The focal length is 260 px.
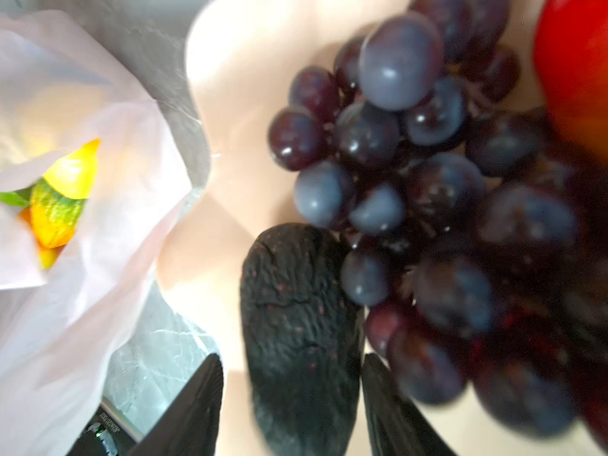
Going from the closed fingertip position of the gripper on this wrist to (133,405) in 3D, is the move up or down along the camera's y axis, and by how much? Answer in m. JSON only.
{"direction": "down", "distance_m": 0.160}

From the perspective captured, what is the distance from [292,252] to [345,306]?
2.6cm

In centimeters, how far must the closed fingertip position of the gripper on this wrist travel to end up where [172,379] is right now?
23.9

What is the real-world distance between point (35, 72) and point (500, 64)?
23.5cm

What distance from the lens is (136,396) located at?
1.026 feet

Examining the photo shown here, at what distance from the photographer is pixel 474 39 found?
0.067 meters

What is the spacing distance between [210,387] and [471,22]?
0.119m

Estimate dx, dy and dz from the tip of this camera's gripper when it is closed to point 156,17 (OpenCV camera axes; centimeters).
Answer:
(-11.3, -20.1, 9.6)

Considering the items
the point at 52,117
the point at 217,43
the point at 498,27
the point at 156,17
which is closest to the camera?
the point at 498,27

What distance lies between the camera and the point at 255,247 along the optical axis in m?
0.101

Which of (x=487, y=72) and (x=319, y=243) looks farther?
(x=319, y=243)

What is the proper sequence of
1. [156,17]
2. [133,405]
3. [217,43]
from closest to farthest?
1. [217,43]
2. [156,17]
3. [133,405]

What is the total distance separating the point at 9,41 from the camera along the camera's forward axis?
139 millimetres

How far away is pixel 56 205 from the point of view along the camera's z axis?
233mm

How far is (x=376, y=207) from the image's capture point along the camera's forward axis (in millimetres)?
74

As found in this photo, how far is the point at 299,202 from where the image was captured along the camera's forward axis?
0.077m

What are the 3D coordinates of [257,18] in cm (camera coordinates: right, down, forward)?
(-1.6, -6.6, 8.5)

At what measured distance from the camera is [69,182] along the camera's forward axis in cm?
17.8

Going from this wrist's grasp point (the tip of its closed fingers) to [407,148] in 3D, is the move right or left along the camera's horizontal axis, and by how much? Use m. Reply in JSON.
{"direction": "right", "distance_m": 0.033}

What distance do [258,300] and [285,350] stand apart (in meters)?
0.018

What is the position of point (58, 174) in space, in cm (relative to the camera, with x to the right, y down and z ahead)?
(-17.5, -3.5, 17.6)

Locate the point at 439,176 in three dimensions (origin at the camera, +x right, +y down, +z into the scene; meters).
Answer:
(0.034, -0.012, 0.066)

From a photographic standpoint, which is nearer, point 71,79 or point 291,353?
point 291,353

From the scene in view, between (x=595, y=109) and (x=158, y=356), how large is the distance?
1.122 feet

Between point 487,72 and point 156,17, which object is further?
point 156,17

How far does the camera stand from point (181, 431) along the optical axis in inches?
2.50

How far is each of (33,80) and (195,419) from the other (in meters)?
0.204
